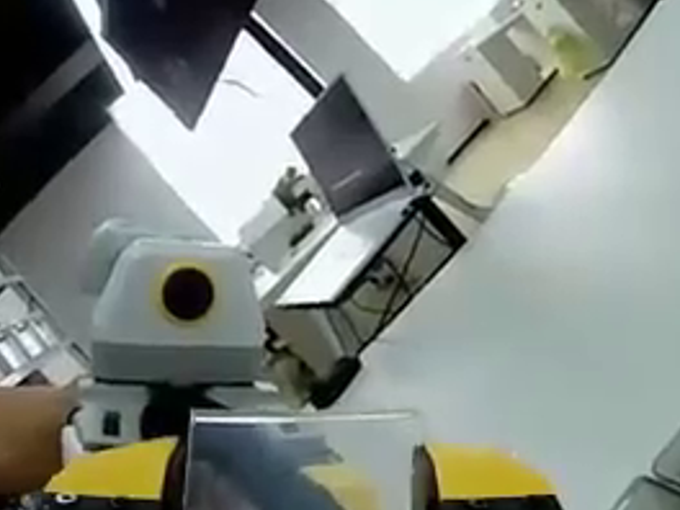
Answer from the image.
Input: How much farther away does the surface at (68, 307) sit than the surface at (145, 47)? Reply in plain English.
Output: 317.5 centimetres more distance.
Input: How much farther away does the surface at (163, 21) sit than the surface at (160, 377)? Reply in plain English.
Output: 71.7 centimetres more distance.
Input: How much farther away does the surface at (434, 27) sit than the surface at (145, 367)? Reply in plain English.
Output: 436.1 centimetres more distance.
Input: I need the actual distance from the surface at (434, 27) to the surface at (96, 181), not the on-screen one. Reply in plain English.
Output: Best guess: 328.7 centimetres.
